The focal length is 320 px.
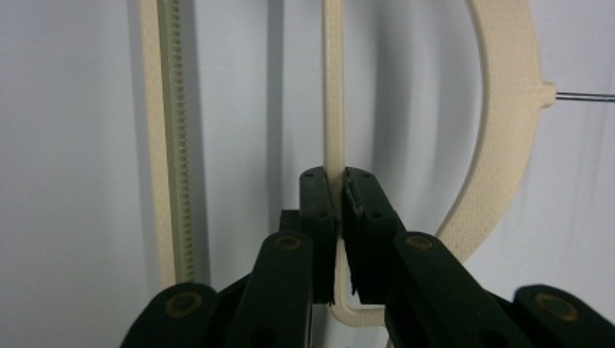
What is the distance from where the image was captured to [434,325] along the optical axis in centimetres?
5.0

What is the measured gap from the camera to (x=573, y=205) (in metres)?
0.170

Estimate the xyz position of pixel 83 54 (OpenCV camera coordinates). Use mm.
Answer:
(-75, -40, 104)

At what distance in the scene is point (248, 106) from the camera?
0.120m

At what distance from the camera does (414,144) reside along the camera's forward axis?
140 mm

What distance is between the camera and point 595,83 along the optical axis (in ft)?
0.542

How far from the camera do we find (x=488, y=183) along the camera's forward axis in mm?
90

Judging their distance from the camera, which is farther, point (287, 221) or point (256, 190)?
point (256, 190)

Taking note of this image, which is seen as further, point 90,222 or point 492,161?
point 90,222

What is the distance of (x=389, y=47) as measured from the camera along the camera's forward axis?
0.436 feet

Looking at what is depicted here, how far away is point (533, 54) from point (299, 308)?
0.293ft

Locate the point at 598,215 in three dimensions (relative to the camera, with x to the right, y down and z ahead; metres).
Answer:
(0.163, 0.023, 0.175)

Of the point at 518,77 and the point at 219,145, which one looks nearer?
the point at 518,77

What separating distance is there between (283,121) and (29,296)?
10.7 centimetres

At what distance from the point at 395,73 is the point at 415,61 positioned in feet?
0.037

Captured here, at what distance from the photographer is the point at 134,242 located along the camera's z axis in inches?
4.50

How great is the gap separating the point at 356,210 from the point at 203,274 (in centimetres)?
6.0
